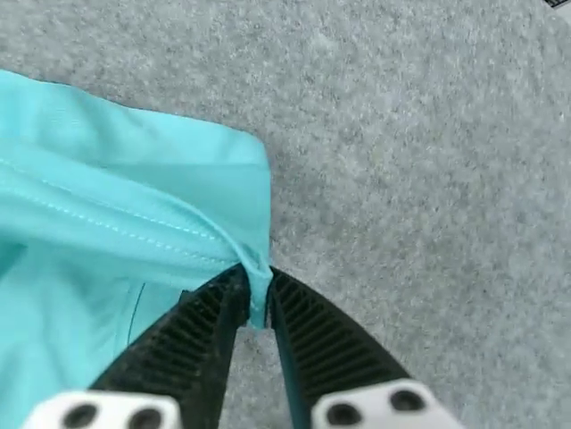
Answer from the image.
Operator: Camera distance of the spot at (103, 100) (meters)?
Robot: Around 0.19 m.
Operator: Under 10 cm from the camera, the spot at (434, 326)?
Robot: Nope
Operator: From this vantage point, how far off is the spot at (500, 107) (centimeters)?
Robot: Close to 25 cm.
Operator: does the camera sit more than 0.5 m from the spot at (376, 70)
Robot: Nope
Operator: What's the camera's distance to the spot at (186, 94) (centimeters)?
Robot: It's about 22 cm away.
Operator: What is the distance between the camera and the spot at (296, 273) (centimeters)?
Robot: 23 cm or so.
